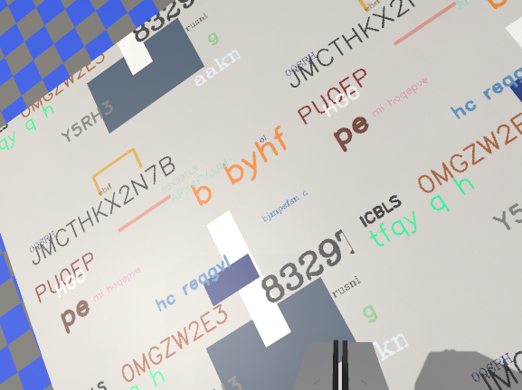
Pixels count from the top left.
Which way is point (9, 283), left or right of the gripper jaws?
left

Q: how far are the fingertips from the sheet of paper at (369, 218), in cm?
5.0 centimetres

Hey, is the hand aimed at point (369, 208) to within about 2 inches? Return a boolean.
true

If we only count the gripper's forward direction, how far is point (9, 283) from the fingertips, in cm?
6.8 centimetres

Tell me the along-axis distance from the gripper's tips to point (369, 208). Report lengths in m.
0.045 metres

